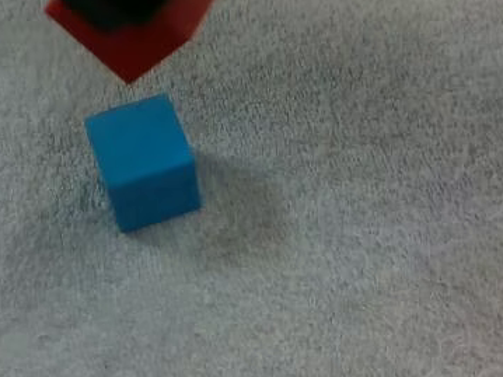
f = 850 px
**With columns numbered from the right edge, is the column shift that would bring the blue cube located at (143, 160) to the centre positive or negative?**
Negative

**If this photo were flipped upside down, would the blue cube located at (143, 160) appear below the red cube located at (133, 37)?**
No

